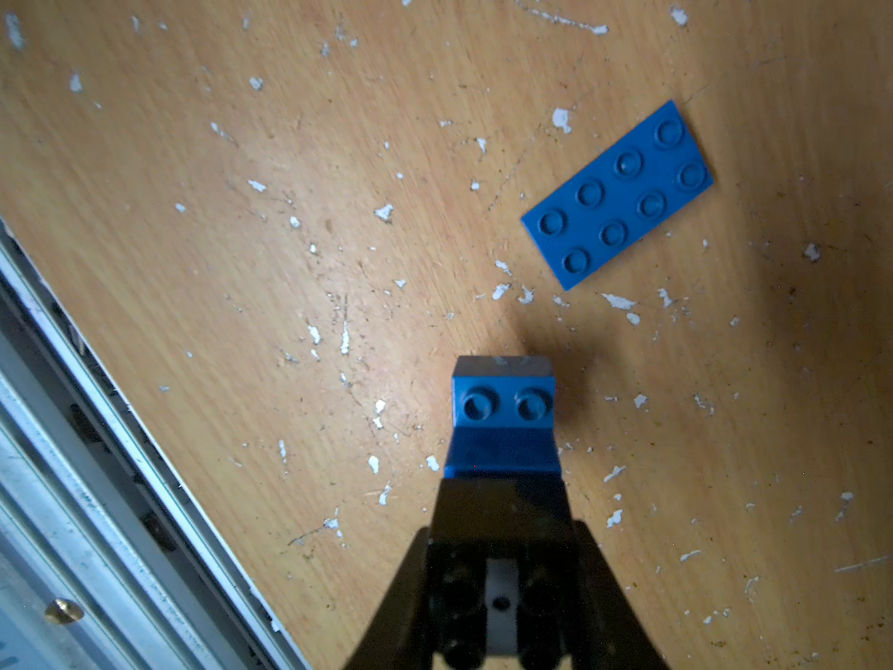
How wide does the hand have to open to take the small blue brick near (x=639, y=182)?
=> 0.031 m
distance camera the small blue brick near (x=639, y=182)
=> 0.132 m
